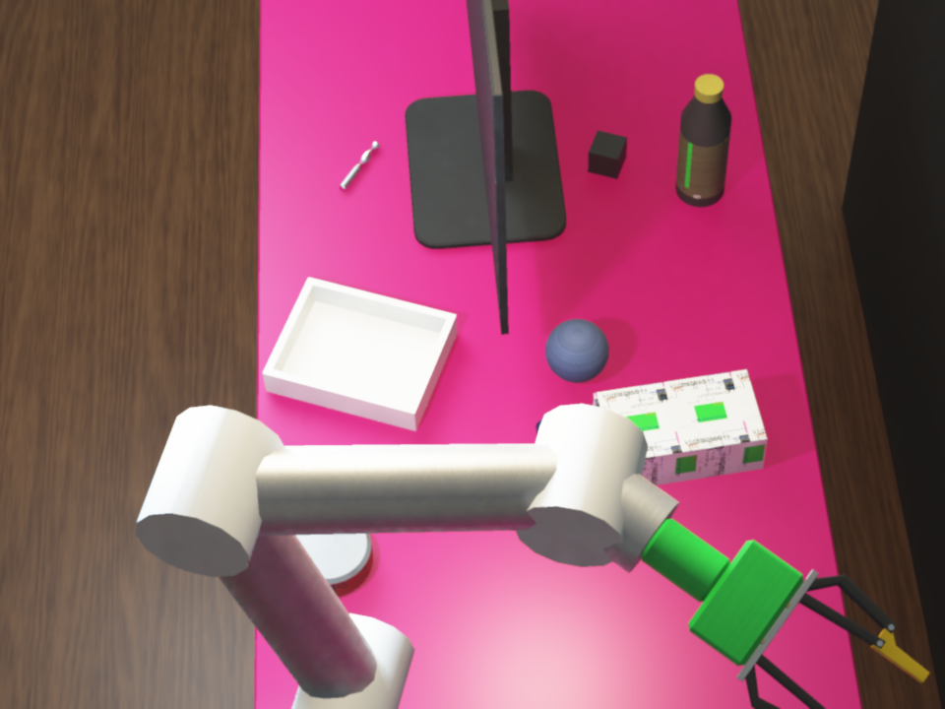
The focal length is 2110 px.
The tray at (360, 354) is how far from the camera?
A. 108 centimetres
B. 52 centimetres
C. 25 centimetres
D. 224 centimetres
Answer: D
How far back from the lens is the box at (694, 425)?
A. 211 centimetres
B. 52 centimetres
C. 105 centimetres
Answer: A
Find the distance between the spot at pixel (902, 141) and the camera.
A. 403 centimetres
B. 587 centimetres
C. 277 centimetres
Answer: C
